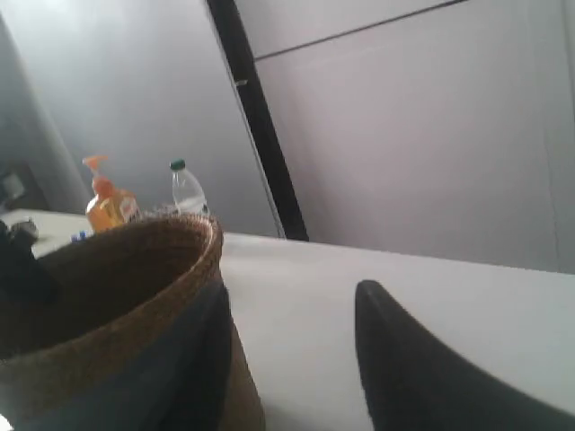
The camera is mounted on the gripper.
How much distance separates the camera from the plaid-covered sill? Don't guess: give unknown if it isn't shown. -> unknown
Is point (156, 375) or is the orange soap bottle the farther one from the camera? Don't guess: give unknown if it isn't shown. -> The orange soap bottle.
